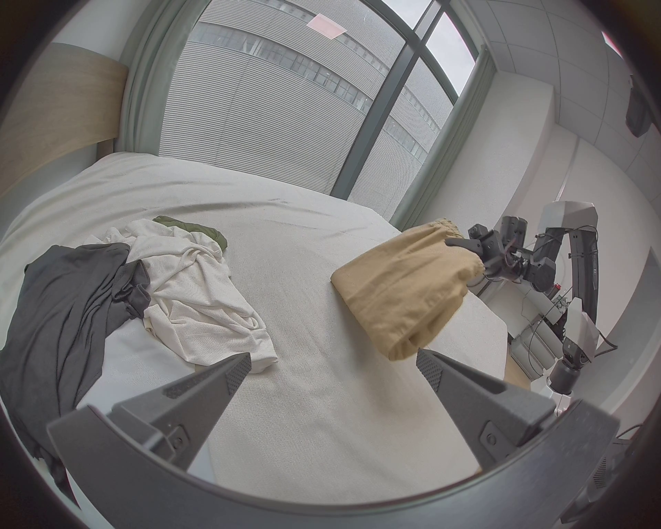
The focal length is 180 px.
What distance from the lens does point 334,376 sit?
0.23 m

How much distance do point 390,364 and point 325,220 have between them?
0.60m

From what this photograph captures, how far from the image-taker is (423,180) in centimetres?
157.6

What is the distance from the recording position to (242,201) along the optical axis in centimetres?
53.3

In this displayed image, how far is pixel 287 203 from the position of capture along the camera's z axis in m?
0.74

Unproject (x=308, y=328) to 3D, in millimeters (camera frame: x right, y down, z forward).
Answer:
(-36, 105, 283)

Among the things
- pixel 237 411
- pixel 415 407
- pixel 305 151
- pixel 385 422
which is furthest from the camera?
pixel 305 151

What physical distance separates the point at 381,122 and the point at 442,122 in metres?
0.89

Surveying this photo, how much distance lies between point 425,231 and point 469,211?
1863mm

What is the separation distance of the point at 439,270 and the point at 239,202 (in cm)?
57.4

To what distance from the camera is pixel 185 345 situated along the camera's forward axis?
0.15 m

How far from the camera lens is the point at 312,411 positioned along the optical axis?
0.588 ft

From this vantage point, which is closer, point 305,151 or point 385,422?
point 385,422

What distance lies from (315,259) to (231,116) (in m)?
1.10

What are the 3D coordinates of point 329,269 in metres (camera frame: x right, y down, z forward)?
(-0.002, 0.012, 0.451)

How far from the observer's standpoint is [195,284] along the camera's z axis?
0.642 feet

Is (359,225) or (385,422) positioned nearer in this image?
(385,422)

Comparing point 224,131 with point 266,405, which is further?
point 224,131

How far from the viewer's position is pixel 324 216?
0.78 m

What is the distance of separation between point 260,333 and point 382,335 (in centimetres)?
16.5

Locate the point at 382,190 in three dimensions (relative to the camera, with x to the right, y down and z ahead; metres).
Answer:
(0.516, -0.724, 1.634)

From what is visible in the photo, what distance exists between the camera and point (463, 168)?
151.5cm

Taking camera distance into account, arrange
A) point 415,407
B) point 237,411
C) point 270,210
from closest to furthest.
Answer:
point 237,411
point 415,407
point 270,210
